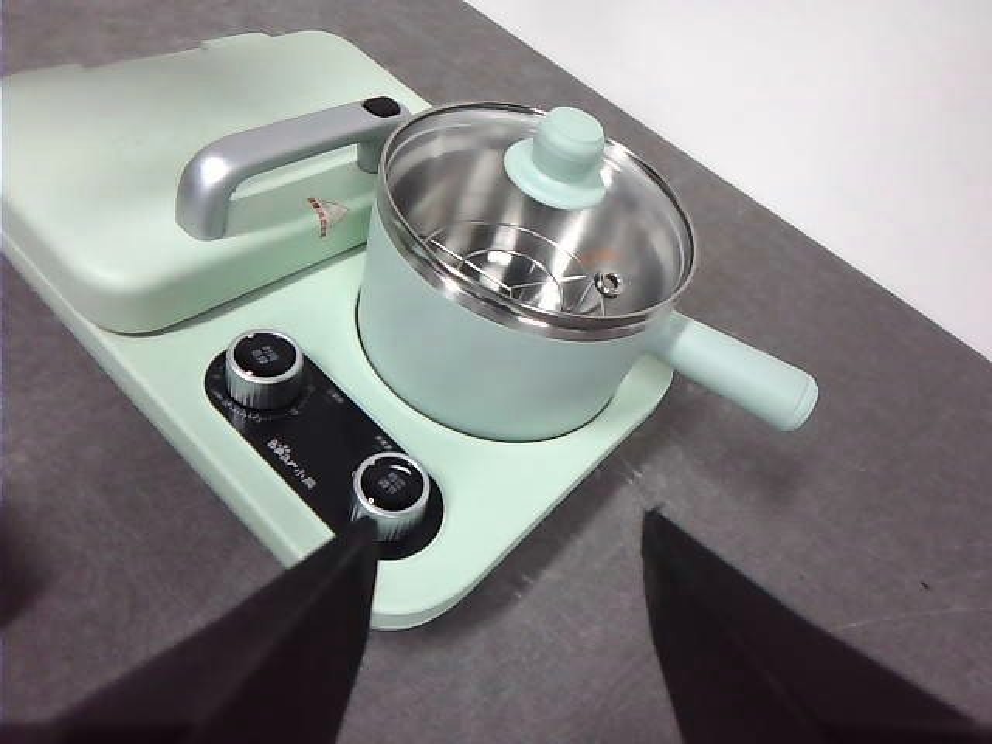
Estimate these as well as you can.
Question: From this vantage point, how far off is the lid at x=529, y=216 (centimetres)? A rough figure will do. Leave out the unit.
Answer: 33

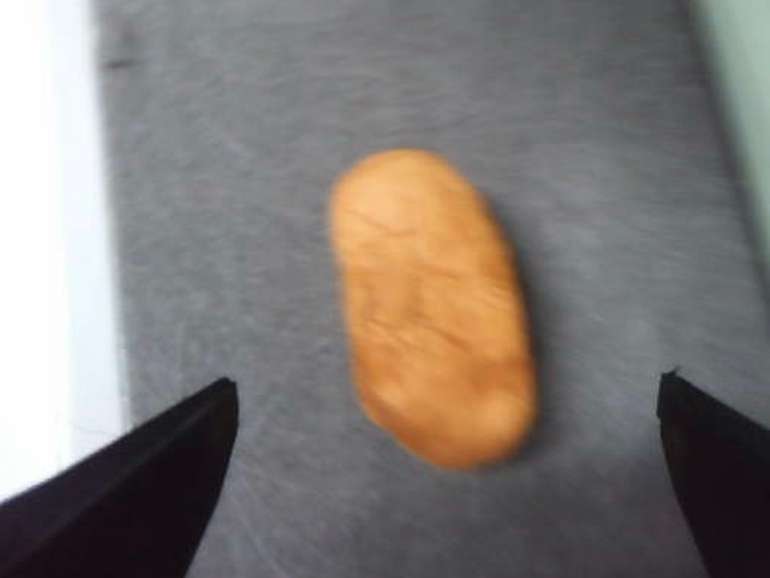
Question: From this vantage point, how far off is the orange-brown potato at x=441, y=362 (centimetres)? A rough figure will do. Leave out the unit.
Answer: 18

